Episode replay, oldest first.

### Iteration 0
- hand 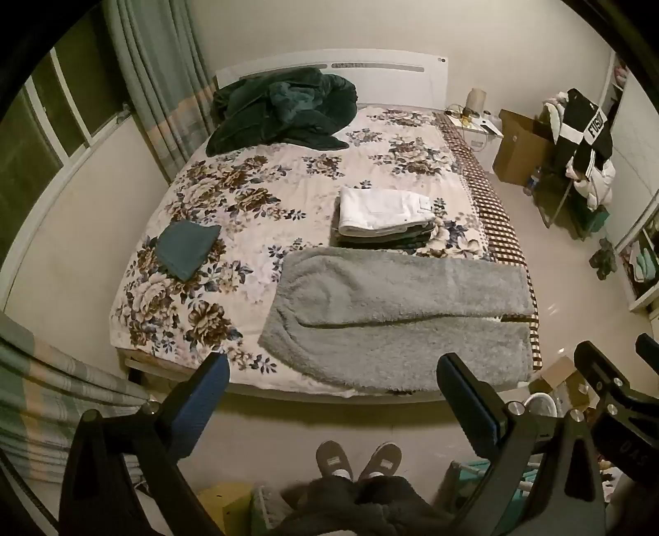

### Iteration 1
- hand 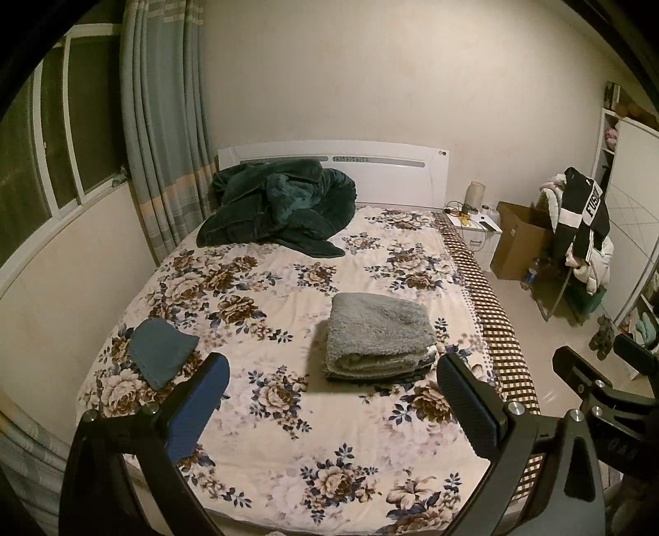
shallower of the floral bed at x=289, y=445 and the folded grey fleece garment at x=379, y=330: The floral bed.
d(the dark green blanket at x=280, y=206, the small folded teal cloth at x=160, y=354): 85.8 centimeters.
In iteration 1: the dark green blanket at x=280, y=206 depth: 118.2 centimeters.
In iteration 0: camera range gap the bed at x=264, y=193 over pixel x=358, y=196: 17.2 centimeters.
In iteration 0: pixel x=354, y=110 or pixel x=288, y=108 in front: Pixel x=288, y=108.
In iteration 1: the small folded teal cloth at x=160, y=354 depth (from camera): 68.8 centimeters.
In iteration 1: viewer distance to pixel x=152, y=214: 110.7 centimeters.
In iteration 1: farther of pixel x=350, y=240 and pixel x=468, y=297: Pixel x=350, y=240.
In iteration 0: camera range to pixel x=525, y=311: 63.7 centimeters.
